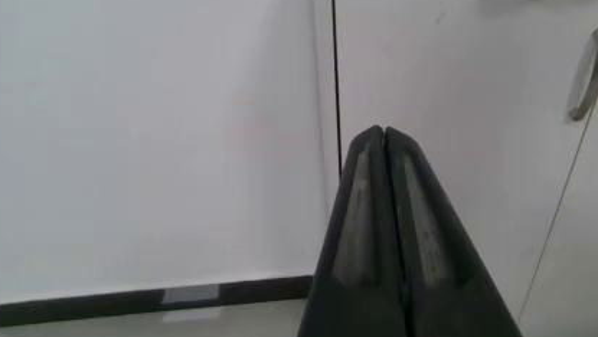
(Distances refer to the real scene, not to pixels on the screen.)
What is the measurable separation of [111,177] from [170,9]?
253mm

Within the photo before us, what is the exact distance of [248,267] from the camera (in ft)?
2.52

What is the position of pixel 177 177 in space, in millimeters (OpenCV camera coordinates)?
(-157, 12, 639)

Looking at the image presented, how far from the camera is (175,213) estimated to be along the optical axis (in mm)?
683

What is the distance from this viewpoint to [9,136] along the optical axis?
0.59 m

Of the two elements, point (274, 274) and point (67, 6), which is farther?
point (274, 274)

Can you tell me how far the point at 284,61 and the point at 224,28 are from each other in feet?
0.24

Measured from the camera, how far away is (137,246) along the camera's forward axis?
72.8 centimetres

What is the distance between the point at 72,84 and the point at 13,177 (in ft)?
0.57

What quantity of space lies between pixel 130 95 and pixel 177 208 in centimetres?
18.6

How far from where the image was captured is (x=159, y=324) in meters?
0.78

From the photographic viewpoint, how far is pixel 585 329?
23.35 inches

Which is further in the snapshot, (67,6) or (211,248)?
(211,248)

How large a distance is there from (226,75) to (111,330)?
485 mm

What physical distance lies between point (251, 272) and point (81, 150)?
0.32m

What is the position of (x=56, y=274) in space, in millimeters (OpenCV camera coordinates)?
(-368, 162, 762)

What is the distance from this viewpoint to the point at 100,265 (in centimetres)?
75.5

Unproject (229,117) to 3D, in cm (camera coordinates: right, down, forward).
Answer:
(-8.1, -6.2, 57.5)

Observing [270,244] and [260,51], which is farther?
[270,244]

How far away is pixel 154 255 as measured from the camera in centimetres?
74.2

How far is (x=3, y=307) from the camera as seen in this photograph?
2.590ft
